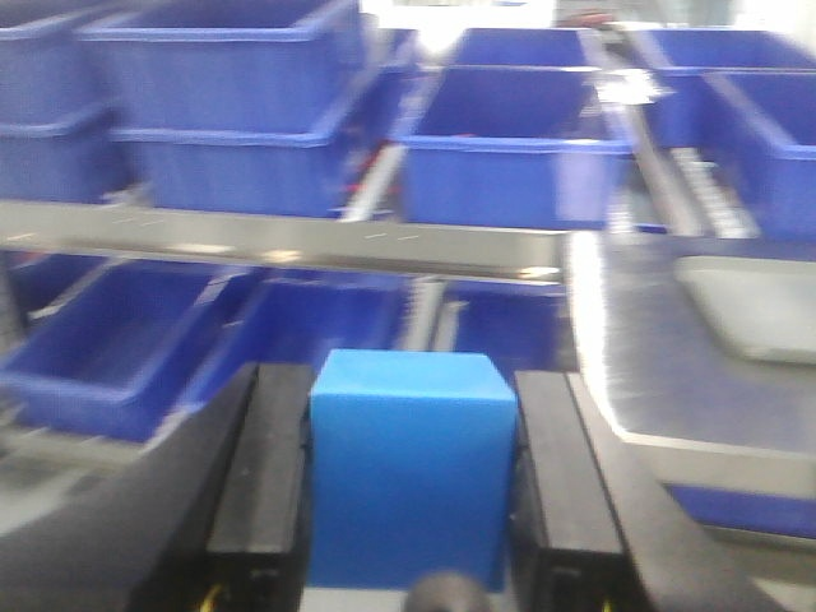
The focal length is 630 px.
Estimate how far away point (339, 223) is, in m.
1.05
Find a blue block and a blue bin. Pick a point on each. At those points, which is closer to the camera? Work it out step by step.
Blue block: at (415, 427), depth ≈ 10.3 cm
Blue bin: at (517, 147), depth ≈ 94.1 cm
Depths: 10.3 < 94.1
Answer: blue block
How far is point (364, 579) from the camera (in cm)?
11.3
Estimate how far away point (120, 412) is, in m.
1.25
